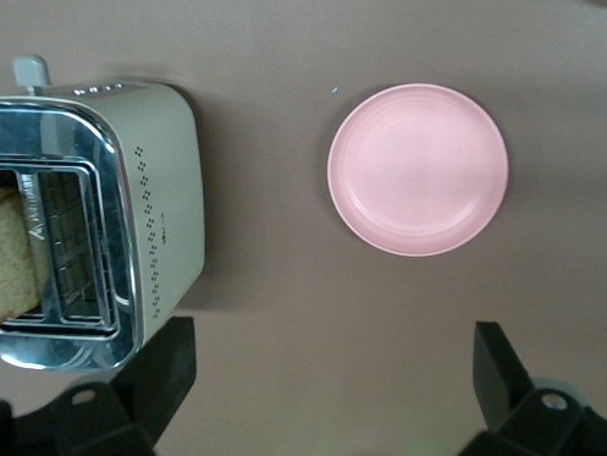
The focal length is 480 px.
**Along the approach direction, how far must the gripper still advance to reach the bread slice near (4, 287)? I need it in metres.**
approx. 0.219 metres

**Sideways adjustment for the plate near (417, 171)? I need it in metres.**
right: 0.069 metres

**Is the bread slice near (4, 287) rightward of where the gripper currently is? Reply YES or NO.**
NO

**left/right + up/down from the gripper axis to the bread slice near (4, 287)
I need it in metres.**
left: 0.289 metres, down: 0.056 metres

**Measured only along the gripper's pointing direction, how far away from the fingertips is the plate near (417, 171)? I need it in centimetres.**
approx. 38.6 centimetres

